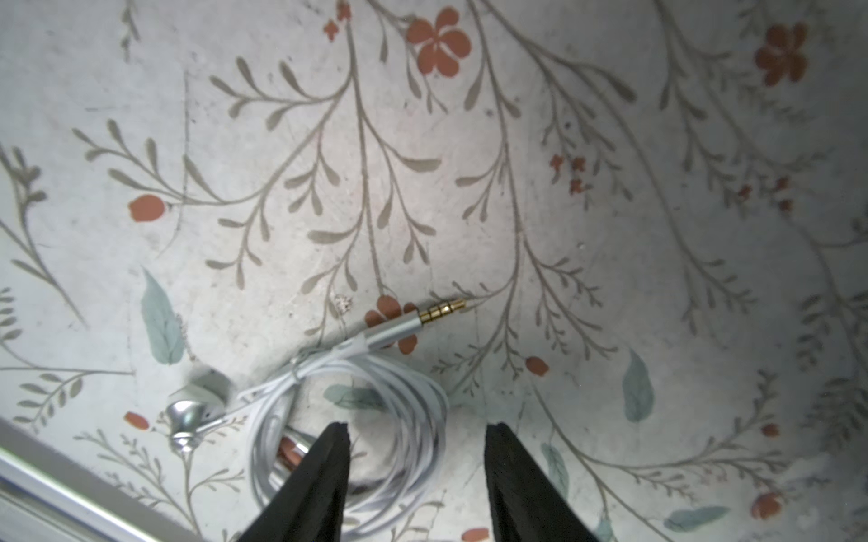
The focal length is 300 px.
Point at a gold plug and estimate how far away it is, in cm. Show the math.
Position in the image: (441, 309)
Endpoints: (420, 319), (464, 300)
Size in pixels = sqrt((464 - 420)**2 + (319 - 300)**2) = 48 px
Real size ~ 1.5 cm
Distance = focal length * real size / size in pixels = 300 * 1.5 / 48 = 9.4 cm
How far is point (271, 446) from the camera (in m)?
0.103
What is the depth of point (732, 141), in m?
0.085
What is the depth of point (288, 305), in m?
0.096
